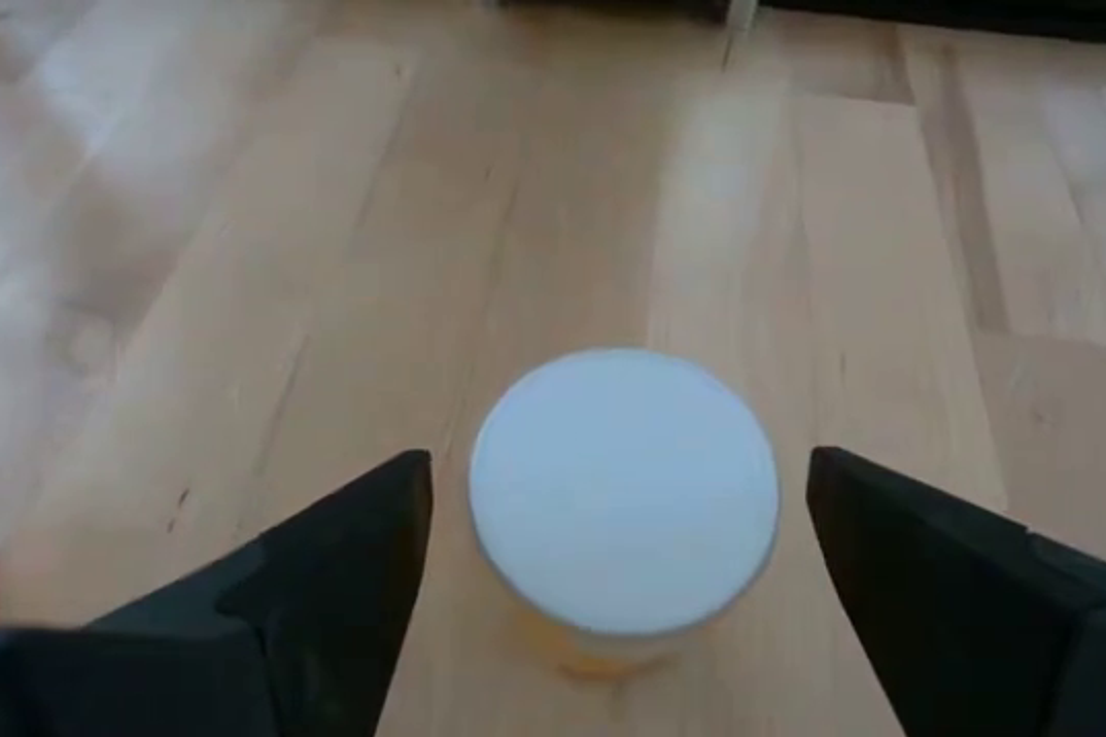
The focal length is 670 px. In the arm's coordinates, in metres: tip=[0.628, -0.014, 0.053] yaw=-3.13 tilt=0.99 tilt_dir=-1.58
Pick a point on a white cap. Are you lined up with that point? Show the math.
White cap: pixel (623, 466)
Going straight down, the gripper lands at: (636, 486)
Gap right in the image ≈ -0.004 m
Gap up in the image ≈ -0.002 m
Image right, in the arm's axes = (cos(yaw), sin(yaw)) = (cos(-3.13), sin(-3.13)) = (-1.000, -0.012)
Image up, in the arm's axes = (-sin(yaw), cos(yaw)) = (0.012, -1.000)
Move = gap right × image right + gap up × image up = -0.004 × (-1.000, -0.012) + (-0.002) × (0.012, -1.000) = (0.004, 0.002) m
Target = tip + move = (0.628, -0.014) + (0.004, 0.002) = (0.632, -0.012) m
Length of the move = √(0.004² + 0.002²) = 0.004 m
Lined up (within 0.02 m)? 0.004 < 0.02, so yes
